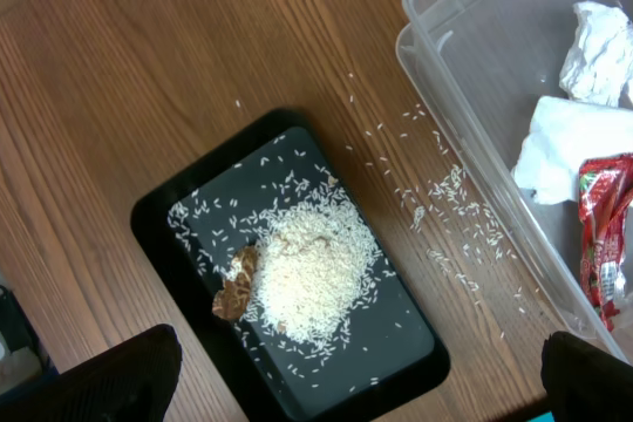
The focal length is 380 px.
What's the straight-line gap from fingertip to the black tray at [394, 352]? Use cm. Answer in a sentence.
The separation between the fingertips and the black tray at [394, 352] measures 28.4 centimetres.
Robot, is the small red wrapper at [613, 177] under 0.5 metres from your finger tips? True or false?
true
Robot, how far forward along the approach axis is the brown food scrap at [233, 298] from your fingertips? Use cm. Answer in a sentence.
The along-axis distance from the fingertips to the brown food scrap at [233, 298] works out to 20.7 centimetres.
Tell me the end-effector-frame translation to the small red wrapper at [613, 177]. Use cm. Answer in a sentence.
In the end effector's own frame, reaching the small red wrapper at [613, 177] takes a move of 19.5 centimetres to the right, 3.3 centimetres down and 20.7 centimetres forward.
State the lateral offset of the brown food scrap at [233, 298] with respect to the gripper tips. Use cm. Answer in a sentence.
To line the gripper up with the brown food scrap at [233, 298], it needs to move 11.9 centimetres to the left.
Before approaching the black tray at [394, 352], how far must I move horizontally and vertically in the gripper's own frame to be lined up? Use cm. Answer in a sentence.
To center the black tray at [394, 352] on the tool axis, the gripper moves 2.9 centimetres to the right and 20.5 centimetres down.
